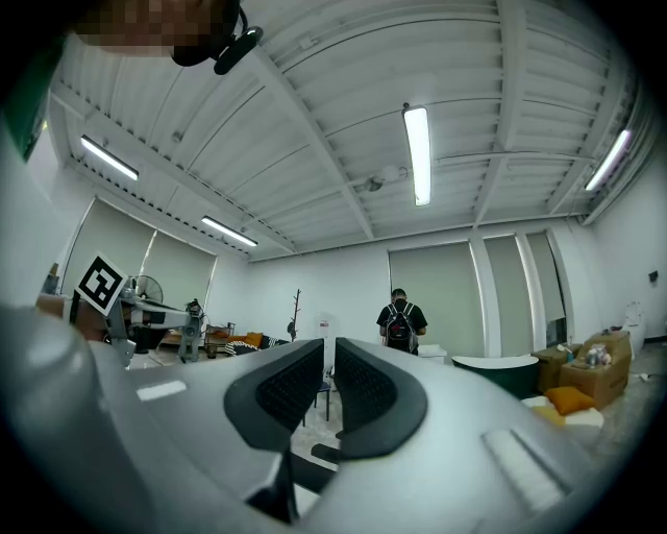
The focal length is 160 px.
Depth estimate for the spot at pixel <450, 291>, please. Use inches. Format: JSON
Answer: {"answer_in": 87.6}
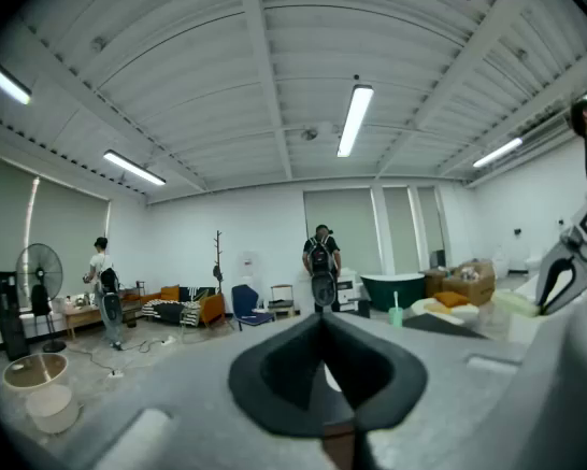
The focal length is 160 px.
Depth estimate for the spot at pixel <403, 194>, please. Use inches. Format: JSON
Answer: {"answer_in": 125.8}
